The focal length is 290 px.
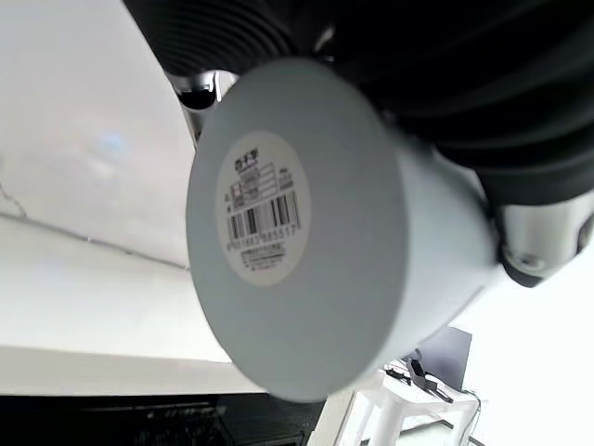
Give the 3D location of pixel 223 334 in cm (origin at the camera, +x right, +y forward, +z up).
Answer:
(-2.5, 8.9, -2.9)

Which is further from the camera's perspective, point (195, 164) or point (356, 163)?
point (195, 164)

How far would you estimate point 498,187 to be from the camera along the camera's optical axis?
6.5 centimetres

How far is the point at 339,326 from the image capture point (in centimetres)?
6.2

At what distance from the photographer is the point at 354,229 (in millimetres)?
58

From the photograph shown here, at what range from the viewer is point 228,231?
0.279 feet

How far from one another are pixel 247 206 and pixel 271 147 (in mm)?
17

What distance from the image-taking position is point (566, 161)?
0.161 feet

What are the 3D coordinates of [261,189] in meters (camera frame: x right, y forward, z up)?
(-0.011, 0.074, 0.013)

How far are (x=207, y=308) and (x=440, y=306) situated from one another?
0.226 ft

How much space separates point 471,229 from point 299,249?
0.043 m

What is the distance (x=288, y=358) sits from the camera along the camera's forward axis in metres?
0.073

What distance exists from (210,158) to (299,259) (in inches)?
1.82

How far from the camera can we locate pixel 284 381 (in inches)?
2.92

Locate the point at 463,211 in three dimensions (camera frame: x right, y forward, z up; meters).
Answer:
(0.038, 0.069, 0.007)

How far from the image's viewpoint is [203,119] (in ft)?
0.334

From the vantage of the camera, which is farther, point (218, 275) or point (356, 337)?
point (218, 275)

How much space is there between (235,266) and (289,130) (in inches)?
1.60

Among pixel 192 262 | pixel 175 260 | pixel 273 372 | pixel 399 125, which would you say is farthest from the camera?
pixel 175 260

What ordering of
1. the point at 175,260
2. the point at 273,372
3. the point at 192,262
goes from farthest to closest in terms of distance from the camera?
1. the point at 175,260
2. the point at 192,262
3. the point at 273,372

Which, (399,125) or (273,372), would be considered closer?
(399,125)

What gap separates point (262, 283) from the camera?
7.7 cm
